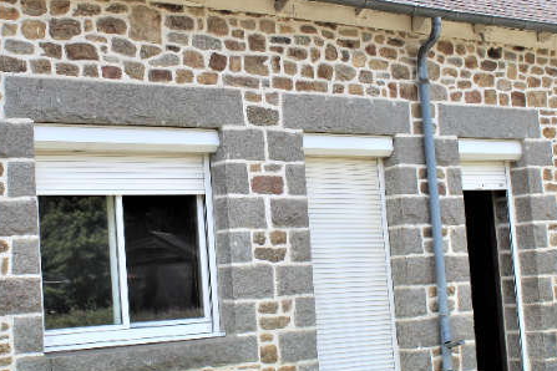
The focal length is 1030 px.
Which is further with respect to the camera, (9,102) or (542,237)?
(542,237)

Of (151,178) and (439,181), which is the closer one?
(151,178)

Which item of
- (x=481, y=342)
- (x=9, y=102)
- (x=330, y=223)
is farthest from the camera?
(x=481, y=342)

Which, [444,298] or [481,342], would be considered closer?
[444,298]

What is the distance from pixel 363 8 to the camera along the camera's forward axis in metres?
7.83

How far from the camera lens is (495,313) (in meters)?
9.54

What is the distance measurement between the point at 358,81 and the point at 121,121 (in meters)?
2.17

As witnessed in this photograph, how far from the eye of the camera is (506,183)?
925 cm

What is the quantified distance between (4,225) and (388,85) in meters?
3.44

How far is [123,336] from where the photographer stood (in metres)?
6.70

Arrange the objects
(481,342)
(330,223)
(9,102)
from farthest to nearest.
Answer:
(481,342), (330,223), (9,102)

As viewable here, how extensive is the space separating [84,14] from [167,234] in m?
1.60

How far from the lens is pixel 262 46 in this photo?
747 cm

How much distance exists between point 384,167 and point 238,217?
1.65 meters

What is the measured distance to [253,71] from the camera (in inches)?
291

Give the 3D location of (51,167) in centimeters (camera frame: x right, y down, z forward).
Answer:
(-145, -12, 649)

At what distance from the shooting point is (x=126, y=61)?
674 centimetres

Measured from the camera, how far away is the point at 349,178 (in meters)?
8.13

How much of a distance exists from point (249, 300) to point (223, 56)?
1722mm

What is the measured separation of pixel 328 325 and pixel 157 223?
1.69 m

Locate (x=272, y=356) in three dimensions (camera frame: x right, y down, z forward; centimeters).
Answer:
(-5, 119, 717)

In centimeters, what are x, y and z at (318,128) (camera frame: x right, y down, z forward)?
(29, -43, 771)

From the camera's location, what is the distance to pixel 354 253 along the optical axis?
8.09m
